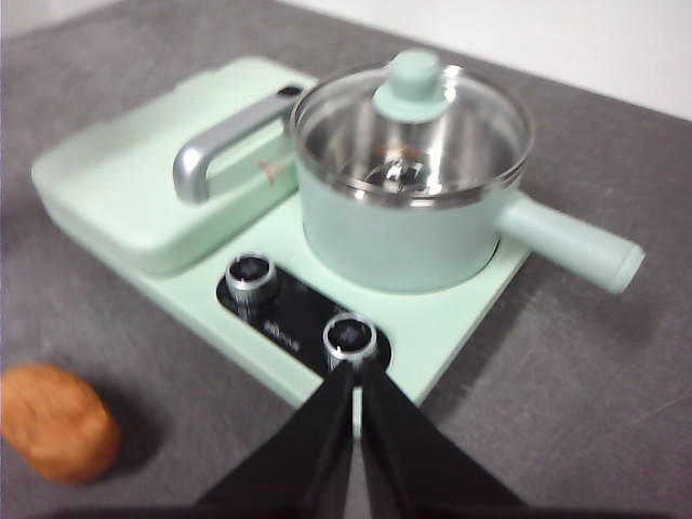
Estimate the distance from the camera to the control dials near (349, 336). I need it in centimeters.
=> The z-distance from the camera to the control dials near (349, 336) is 29.3 centimetres.
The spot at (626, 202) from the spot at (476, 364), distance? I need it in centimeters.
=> The actual distance between the spot at (626, 202) and the spot at (476, 364) is close to 26.0 centimetres.
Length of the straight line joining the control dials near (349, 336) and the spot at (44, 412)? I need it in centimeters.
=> The vector from the control dials near (349, 336) to the spot at (44, 412) has a length of 18.5 centimetres.
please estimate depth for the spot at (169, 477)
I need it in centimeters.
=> The distance from the camera to the spot at (169, 477) is 30.9 centimetres.
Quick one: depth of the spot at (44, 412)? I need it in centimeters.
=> Measured from the camera, the spot at (44, 412) is 28.9 centimetres away.
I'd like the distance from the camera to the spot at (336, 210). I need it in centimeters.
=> Along the camera's viewing axis, the spot at (336, 210) is 30.5 centimetres out.
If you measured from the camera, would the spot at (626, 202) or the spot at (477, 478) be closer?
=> Of the spot at (477, 478) and the spot at (626, 202), the one nearer the lens is the spot at (477, 478).
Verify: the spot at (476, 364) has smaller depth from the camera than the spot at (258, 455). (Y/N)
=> N
